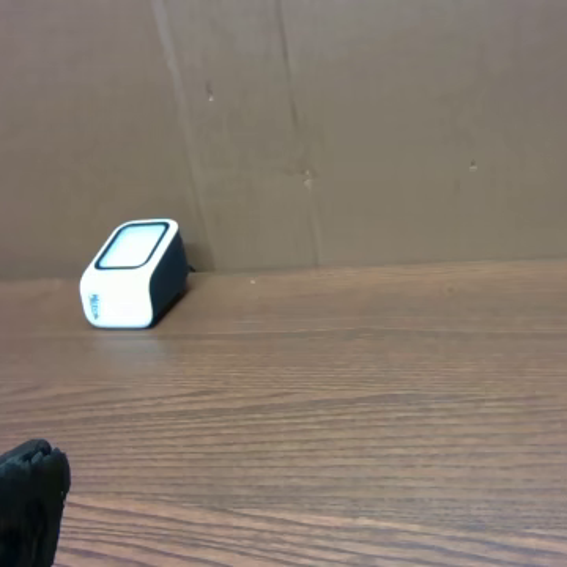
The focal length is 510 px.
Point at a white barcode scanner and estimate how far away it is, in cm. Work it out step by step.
Location: (133, 285)
Edges: (84, 274), (186, 274)
Apparent span = 186 - 84 = 102 px
Physical span ≈ 11.5 cm
Distance from the camera = focal length * physical span / apparent span = 510 * 11.5 / 102 = 57.5 cm
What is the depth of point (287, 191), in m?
0.635
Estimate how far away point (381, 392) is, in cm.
41.4
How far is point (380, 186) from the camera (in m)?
0.607
